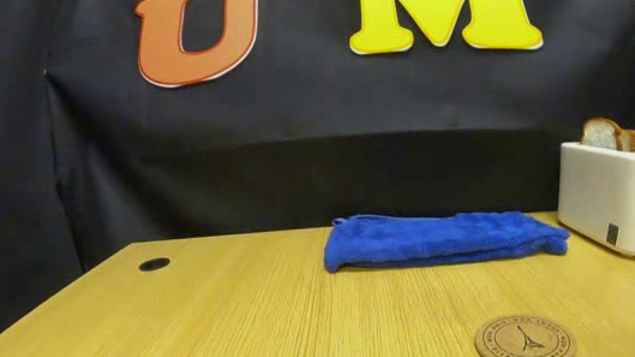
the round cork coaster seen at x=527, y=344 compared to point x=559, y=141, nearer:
round cork coaster seen at x=527, y=344
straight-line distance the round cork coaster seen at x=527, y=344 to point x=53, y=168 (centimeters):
93.0
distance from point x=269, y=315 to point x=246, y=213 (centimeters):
34.0
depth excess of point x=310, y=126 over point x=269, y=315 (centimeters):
27.4
